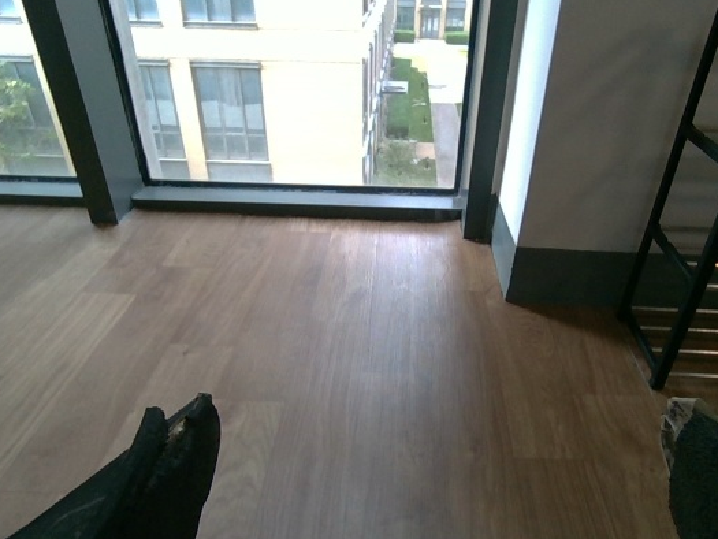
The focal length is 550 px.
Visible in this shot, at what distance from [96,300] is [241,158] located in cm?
60.1

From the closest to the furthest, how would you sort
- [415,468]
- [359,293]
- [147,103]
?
[415,468], [359,293], [147,103]

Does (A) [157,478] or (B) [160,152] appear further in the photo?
(B) [160,152]

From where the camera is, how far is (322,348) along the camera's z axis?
2.862ft

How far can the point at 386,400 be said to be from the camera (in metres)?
0.768

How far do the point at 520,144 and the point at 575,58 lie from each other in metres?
0.221

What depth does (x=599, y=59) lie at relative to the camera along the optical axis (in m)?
0.784

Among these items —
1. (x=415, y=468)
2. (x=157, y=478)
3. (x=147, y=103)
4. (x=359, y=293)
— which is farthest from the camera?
(x=147, y=103)

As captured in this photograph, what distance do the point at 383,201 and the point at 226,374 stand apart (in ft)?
2.247

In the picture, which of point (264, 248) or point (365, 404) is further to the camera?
point (264, 248)

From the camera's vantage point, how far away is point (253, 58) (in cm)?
134.3

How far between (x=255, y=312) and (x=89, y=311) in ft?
0.959

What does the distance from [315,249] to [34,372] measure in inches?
22.16

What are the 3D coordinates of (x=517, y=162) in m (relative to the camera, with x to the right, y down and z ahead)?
(0.291, -0.196, 0.996)

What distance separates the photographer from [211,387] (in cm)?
79.9

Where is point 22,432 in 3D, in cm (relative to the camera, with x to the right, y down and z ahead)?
(-44.9, 21.9, 73.5)

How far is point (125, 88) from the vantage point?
1.350m

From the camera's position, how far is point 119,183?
1.352 metres

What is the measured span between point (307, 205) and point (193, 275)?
37.8cm

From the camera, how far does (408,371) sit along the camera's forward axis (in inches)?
32.35

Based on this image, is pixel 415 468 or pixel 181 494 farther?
pixel 415 468

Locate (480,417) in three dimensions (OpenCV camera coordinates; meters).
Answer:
(0.168, 0.205, 0.735)

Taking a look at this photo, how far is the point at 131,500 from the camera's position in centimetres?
7.2
